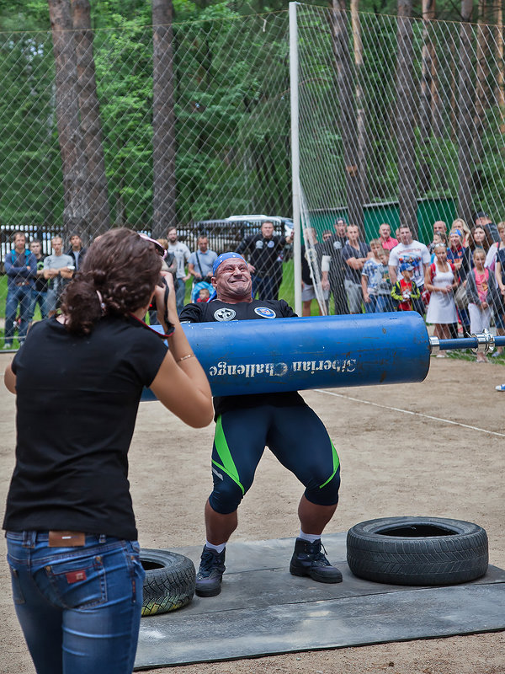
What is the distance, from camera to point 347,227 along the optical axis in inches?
544

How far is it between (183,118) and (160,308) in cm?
2059

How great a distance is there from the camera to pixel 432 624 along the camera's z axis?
3.64 m

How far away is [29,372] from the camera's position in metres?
2.03

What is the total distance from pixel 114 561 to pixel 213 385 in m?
1.82

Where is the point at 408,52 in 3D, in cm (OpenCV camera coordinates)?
(239, -435, 1354)

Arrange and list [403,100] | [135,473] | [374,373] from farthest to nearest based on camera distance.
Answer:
[403,100] → [135,473] → [374,373]

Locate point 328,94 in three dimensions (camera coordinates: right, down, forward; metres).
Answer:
(1.17, -3.73, 13.62)

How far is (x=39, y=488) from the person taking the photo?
198 centimetres

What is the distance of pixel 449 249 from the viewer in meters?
12.3

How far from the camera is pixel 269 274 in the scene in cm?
1472

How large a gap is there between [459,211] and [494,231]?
6.12 m

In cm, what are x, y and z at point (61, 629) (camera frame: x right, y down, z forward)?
(-45, 69, 208)

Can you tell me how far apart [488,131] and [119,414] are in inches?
911

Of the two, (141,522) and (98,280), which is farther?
(141,522)

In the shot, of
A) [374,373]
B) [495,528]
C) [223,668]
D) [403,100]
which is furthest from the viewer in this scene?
[403,100]

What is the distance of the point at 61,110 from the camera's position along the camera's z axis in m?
16.8

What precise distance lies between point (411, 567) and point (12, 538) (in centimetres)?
253

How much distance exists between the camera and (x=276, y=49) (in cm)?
1717

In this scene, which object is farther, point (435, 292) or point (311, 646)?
point (435, 292)

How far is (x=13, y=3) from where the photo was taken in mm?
30219

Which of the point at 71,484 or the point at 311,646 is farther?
the point at 311,646

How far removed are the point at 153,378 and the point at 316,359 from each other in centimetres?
185
